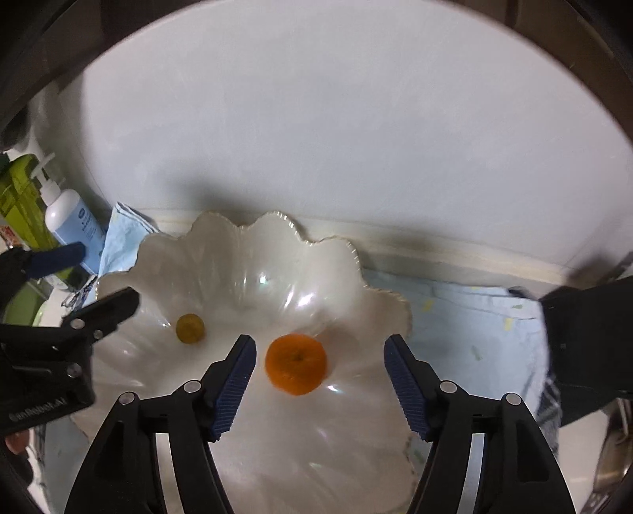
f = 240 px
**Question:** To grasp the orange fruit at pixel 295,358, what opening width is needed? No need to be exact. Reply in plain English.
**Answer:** Just about 2 inches.

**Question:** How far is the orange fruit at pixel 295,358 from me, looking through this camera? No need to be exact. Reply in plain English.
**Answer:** 6 inches.

